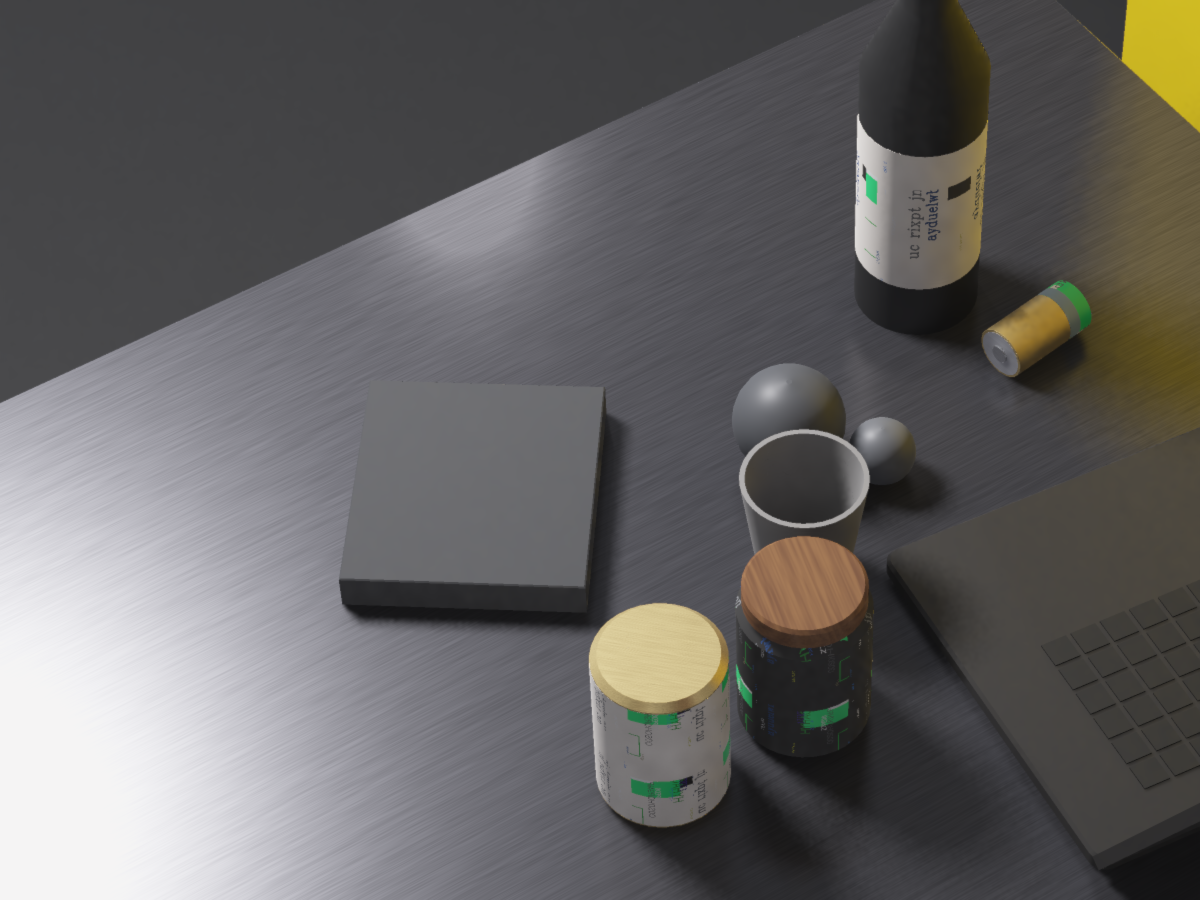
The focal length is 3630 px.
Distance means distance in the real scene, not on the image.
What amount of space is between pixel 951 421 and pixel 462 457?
29.3cm

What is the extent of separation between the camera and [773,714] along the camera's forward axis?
6.477 ft

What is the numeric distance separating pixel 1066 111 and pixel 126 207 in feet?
5.015

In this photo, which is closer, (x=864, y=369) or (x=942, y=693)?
(x=942, y=693)

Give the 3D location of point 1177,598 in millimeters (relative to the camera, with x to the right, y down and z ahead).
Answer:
(326, 84, 2051)

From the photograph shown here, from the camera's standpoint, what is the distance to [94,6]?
3.855 metres

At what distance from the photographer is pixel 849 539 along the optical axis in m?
2.035

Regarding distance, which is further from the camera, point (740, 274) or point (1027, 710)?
point (740, 274)

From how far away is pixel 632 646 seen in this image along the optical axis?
75.55 inches

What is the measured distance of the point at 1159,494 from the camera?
6.902ft

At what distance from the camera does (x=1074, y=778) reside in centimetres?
197.2

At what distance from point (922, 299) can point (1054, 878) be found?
405 mm

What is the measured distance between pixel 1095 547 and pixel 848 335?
22.6 cm

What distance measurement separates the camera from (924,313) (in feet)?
7.207

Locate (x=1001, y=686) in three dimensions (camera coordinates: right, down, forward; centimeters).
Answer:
(22.3, 13.1, 201.6)

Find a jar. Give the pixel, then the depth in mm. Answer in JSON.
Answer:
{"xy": [804, 647], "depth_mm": 1928}

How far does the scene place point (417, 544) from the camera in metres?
2.084

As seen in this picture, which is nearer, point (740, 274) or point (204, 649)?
point (204, 649)

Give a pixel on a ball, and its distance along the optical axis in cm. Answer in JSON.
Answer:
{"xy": [885, 449], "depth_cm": 210.3}
